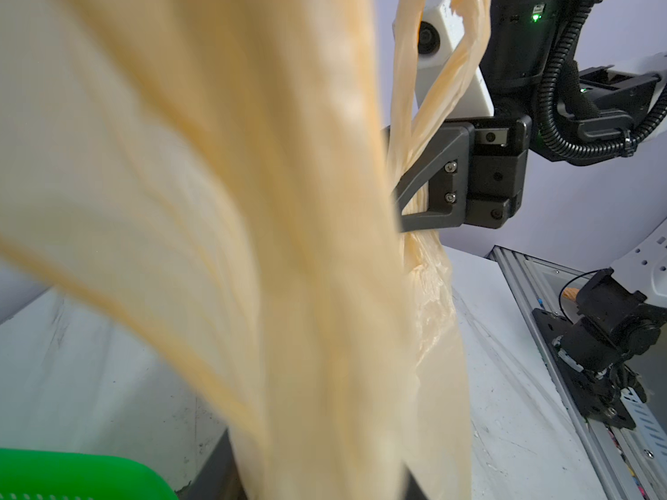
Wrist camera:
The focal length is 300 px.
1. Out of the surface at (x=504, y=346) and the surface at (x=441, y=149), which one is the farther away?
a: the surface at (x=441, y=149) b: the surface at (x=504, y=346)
b
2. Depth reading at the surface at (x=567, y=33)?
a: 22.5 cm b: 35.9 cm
a
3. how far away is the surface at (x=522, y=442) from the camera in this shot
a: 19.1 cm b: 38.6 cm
b
